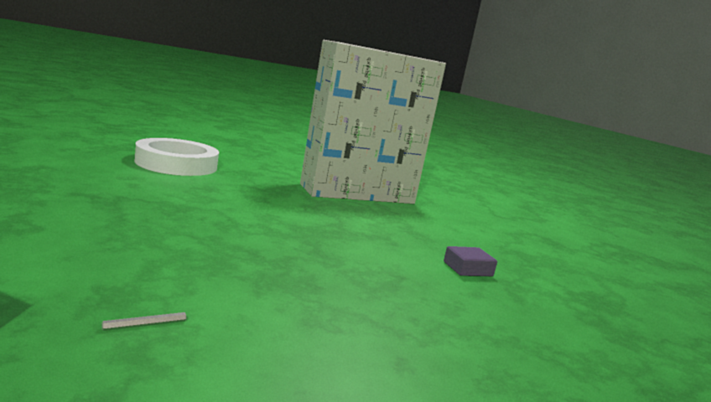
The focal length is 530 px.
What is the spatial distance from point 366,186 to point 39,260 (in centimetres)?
41.3

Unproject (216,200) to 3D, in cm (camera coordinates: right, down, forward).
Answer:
(-15.8, 0.0, 61.0)

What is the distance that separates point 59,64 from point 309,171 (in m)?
1.202

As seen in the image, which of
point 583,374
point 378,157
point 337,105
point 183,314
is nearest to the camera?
point 183,314

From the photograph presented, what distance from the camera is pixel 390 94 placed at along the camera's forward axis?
69.0cm

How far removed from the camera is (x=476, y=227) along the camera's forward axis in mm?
700

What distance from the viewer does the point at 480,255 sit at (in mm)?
537

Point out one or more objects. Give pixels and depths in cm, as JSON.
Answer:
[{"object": "block", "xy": [469, 261], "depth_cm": 51.9}, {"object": "box", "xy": [370, 124], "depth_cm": 69.4}]

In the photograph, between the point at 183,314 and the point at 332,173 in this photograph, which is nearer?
the point at 183,314

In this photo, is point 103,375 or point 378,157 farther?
point 378,157

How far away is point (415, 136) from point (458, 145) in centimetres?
74.7

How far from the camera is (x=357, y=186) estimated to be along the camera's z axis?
71.5 centimetres

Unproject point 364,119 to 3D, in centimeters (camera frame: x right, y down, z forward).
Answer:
(1.1, -10.5, 68.8)

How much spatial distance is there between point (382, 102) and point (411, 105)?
0.041 metres

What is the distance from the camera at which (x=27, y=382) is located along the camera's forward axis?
0.272 metres

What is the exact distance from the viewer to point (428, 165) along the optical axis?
3.513 ft

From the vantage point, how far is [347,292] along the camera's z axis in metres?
0.441

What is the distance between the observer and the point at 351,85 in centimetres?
66.8
